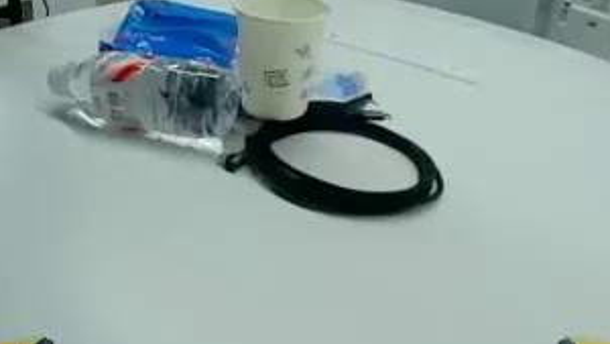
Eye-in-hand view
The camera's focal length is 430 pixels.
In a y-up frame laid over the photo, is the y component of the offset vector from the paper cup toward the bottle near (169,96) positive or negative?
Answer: negative
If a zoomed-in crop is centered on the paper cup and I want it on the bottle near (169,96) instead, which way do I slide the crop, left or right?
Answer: left
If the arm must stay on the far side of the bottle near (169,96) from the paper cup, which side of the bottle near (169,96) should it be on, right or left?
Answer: left
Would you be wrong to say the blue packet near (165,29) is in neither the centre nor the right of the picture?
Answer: no
